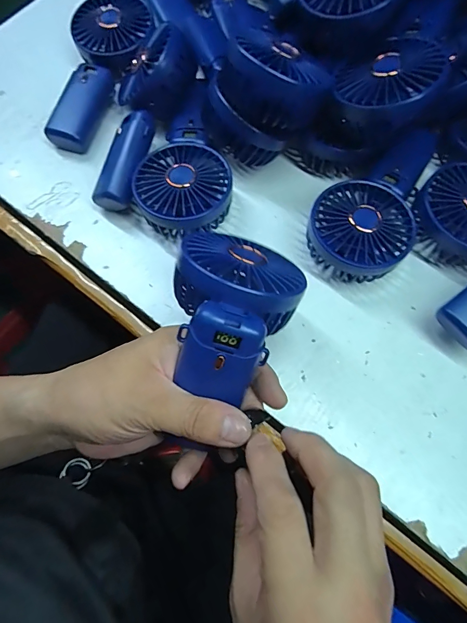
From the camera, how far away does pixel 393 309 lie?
0.336 meters

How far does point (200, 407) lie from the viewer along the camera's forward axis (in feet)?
0.659

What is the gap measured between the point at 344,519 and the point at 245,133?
0.979ft

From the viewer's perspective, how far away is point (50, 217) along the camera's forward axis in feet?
1.231

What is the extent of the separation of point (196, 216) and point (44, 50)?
325mm

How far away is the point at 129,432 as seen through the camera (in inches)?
8.02

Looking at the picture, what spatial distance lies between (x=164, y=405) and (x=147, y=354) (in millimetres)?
35

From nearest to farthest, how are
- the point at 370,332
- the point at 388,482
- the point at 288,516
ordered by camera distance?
the point at 288,516 < the point at 388,482 < the point at 370,332

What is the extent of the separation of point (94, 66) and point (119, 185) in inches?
6.11

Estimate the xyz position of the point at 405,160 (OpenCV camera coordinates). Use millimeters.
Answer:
(156, -137, 345)

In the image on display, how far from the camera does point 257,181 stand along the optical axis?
38.1 cm

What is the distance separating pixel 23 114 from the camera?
417 mm

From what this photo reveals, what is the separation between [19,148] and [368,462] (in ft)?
1.461

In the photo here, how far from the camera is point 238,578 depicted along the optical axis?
186 millimetres

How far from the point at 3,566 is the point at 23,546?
0.062 feet

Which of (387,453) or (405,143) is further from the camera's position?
(405,143)

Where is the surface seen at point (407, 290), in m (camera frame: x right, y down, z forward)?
(0.156, -0.019, 0.342)

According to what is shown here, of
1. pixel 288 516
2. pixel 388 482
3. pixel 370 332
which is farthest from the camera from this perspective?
pixel 370 332

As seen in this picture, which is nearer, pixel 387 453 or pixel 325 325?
pixel 387 453

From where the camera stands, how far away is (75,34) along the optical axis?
0.403 meters

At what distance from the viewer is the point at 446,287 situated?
342mm

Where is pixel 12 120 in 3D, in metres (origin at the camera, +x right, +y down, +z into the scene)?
(-0.240, -0.208, 0.414)

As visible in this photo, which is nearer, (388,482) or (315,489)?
(315,489)
